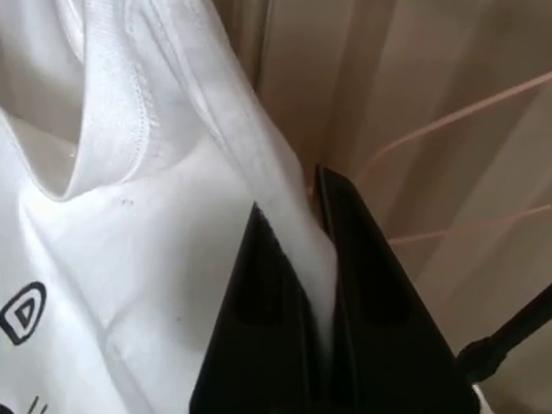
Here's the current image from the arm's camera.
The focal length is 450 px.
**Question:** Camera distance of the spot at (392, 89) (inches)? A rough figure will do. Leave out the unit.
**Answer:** 26

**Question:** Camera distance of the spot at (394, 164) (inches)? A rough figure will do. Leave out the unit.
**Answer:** 30

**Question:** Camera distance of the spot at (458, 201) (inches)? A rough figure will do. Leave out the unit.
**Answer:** 30

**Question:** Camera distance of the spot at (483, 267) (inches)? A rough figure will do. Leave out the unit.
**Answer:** 34

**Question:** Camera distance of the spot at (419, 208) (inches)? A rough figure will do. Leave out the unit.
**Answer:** 32

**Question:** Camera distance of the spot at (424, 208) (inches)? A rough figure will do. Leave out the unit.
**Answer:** 32

